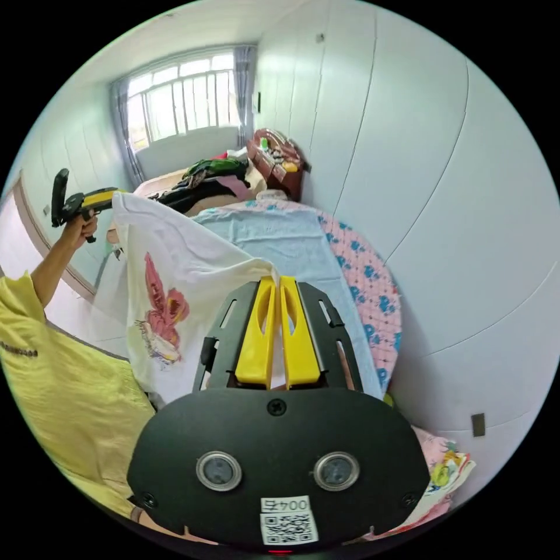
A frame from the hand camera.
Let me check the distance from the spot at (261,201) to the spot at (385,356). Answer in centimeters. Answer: ~109.3 cm
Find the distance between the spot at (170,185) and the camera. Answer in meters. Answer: That's 1.728 m.
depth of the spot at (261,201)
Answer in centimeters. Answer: Estimated at 100.2 cm.
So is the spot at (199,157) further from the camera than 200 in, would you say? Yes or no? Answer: no
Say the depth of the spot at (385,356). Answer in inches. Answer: Maybe 19.9 in.
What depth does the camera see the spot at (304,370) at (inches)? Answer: It's roughly 2.4 in from the lens.
